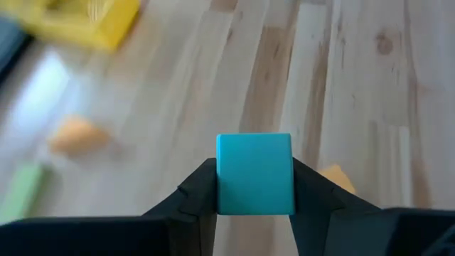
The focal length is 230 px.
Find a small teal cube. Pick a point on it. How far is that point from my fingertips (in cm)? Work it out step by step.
Where the fingertips would meet: at (250, 170), depth ≈ 11.0 cm
Small teal cube: at (254, 170), depth ≈ 8.7 cm
Ahead = object depth − fingertip depth = 8.7 − 11.0 = -2.3 cm
Right of the fingertips ≈ 0.0 cm
Down from the fingertips ≈ -0.4 cm
Straight-line distance = √(ahead² + right² + down²) = √((-2.3)² + 0.0² + (-0.4)²) = 2.3 cm
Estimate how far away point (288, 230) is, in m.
0.21
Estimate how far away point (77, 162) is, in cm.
25.8
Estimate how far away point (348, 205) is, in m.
0.06
